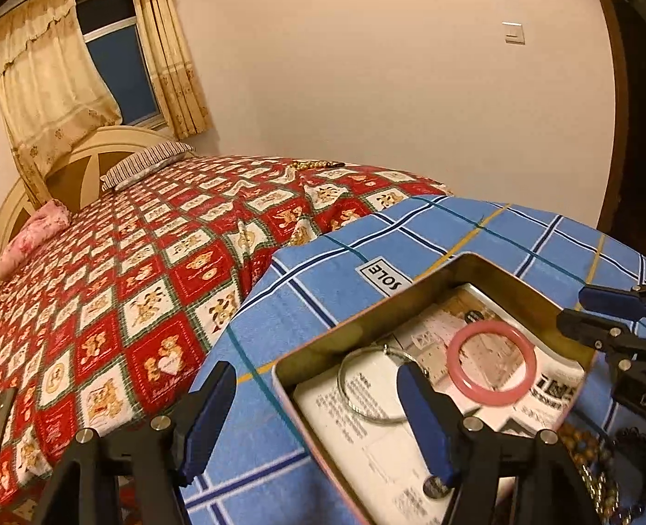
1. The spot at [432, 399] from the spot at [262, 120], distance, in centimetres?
The straight-line distance between the spot at [432, 399] and the spot at [262, 120] is 245.8 cm.
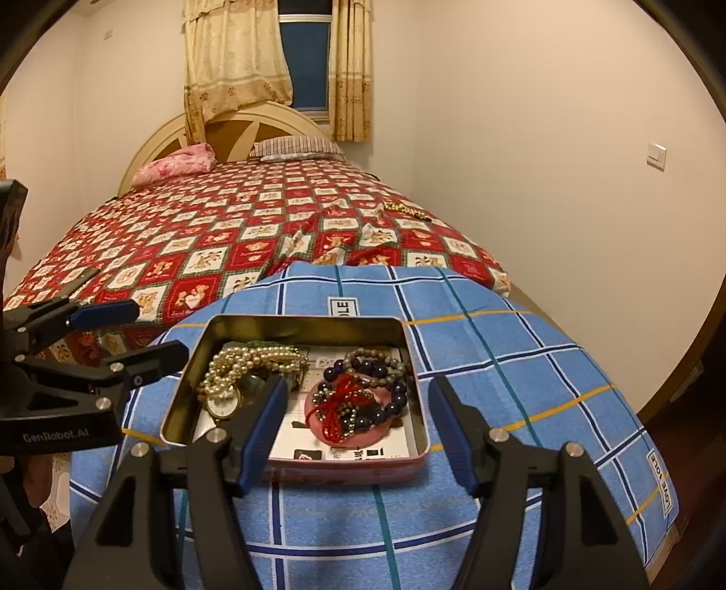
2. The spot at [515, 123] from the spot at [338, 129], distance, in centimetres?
The straight-line distance between the spot at [515, 123] and the spot at [338, 129] is 134.6 cm.
